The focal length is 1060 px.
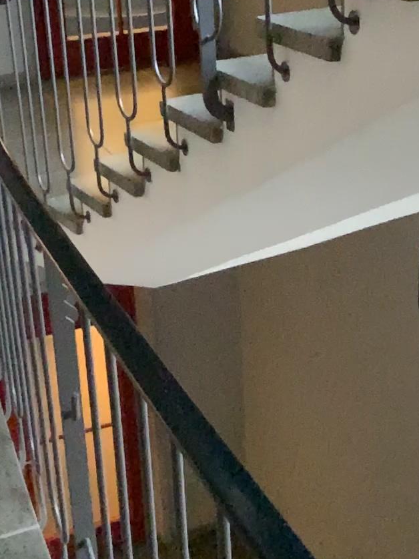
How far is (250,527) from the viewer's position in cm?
107

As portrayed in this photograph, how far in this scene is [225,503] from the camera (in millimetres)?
1094

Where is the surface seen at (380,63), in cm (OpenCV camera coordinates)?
(34, -44, 212)

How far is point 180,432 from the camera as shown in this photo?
4.04 ft

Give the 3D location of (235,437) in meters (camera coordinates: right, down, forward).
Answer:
(0.12, 0.73, 4.91)

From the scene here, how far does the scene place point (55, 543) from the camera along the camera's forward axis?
236 cm

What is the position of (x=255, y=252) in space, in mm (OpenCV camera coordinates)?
(153, -89, 3534)

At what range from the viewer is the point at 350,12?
2199mm

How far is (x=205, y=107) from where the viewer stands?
9.50 feet

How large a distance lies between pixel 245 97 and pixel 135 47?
575 mm

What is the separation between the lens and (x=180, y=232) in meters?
3.44

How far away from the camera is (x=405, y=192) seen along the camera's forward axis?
280cm

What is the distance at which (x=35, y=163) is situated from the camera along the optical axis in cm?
409
